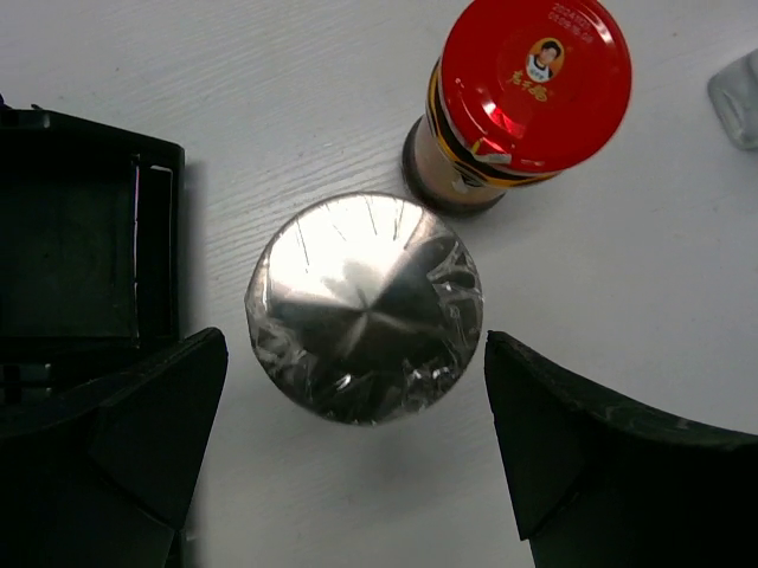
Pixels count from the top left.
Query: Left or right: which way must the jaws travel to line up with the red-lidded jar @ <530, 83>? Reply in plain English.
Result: With the gripper as reference, the red-lidded jar @ <530, 83> sits to the right.
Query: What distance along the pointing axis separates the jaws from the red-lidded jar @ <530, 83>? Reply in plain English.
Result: Ignoring sideways offset, the red-lidded jar @ <530, 83> is ahead of the fingertips along the gripper's pointing direction by 68 millimeters.
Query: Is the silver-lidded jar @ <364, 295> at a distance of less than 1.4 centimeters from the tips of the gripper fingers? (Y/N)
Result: N
